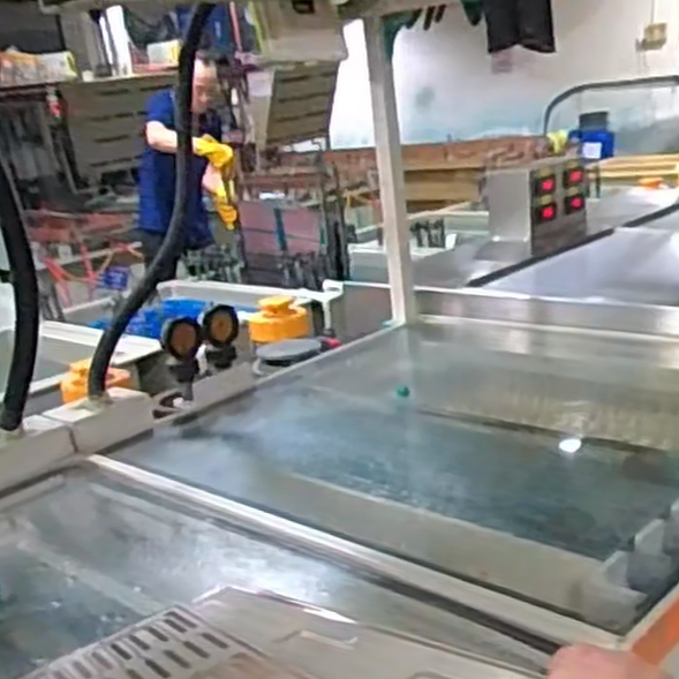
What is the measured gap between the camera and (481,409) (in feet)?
5.666

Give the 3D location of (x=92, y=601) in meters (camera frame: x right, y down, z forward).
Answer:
(-0.281, 0.298, 0.961)

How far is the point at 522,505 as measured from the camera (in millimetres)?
1081

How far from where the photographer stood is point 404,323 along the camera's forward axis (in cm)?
201.0

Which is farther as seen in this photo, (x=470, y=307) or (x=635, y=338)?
(x=470, y=307)

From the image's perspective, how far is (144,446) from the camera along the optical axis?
146.6 cm

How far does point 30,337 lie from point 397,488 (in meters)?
0.611

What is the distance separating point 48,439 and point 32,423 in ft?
0.141

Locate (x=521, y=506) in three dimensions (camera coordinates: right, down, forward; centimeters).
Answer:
(22.9, 21.1, 108.0)

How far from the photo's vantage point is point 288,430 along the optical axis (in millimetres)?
1421

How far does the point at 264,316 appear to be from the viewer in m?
2.116

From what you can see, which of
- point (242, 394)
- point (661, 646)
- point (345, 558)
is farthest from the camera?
point (242, 394)

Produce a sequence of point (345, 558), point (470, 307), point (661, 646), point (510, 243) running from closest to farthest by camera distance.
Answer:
1. point (661, 646)
2. point (345, 558)
3. point (470, 307)
4. point (510, 243)

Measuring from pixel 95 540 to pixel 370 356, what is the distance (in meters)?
0.741

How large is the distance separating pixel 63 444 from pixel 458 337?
983 mm

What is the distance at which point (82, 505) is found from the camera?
1.379 meters

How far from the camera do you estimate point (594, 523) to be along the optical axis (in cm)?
101.4

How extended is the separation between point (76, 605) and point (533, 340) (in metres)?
1.288

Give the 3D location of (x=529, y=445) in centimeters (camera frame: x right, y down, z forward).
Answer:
(26.5, 14.9, 120.5)

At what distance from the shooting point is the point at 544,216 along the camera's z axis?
2589mm

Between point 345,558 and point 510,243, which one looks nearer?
point 345,558

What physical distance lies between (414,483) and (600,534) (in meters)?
0.284
